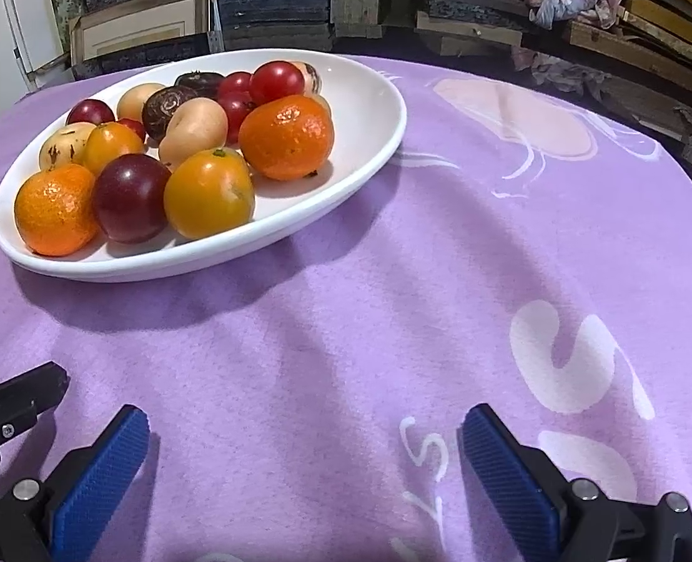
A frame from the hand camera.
The surface at 229,67 sits 27.9 cm from the camera.
The real-world distance between the surface at 2,200 and the surface at 229,67 is approximately 21.0 cm.
A straight line from the surface at 175,408 to the surface at 348,70 would be 23.8 cm long.
The real-world distance between the surface at 120,207 and the surface at 117,26 is approximately 146.8 cm.
In camera coordinates, the surface at 521,478 has a depth of 7.4 cm.
The surface at 348,70 is at a depth of 24.3 cm.
The z-distance from the camera to the surface at 2,200 is 15.5 cm.
The camera sees the surface at 120,207 at a depth of 13.8 cm.
